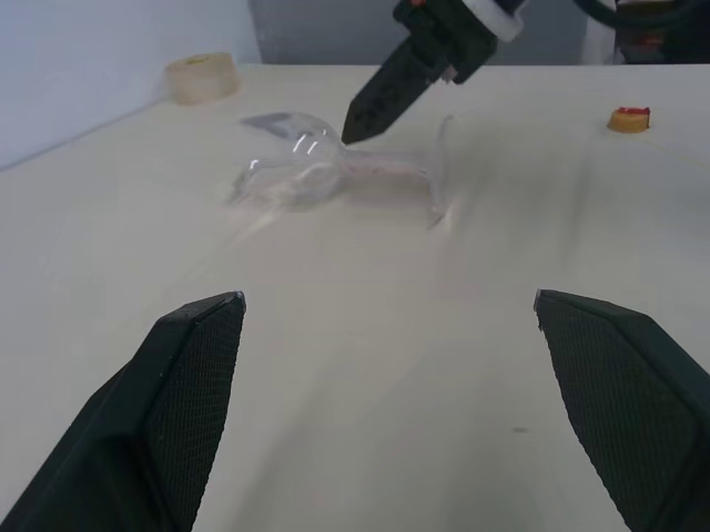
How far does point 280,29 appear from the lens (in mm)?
766

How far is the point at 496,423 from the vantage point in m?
0.169

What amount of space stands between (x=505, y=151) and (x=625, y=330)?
0.326 m

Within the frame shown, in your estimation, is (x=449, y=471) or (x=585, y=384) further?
(x=449, y=471)

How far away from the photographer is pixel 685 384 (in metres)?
0.061

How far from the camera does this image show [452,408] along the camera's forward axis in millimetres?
183

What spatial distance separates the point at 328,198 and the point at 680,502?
0.981ft

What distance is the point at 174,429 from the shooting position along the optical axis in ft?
0.213

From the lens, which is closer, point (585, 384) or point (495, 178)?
point (585, 384)

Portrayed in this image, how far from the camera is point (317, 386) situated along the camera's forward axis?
0.206m

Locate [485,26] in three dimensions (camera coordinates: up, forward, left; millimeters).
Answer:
(121, 216, -64)

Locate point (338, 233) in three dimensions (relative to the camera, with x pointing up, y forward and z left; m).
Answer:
(0.024, 0.305, 0.012)

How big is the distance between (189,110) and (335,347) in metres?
0.501

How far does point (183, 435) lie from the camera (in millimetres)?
67

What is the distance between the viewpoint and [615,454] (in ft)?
0.239

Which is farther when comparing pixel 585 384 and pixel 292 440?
pixel 292 440

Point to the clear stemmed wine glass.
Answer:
[297, 169]

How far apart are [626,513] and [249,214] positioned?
0.308 metres
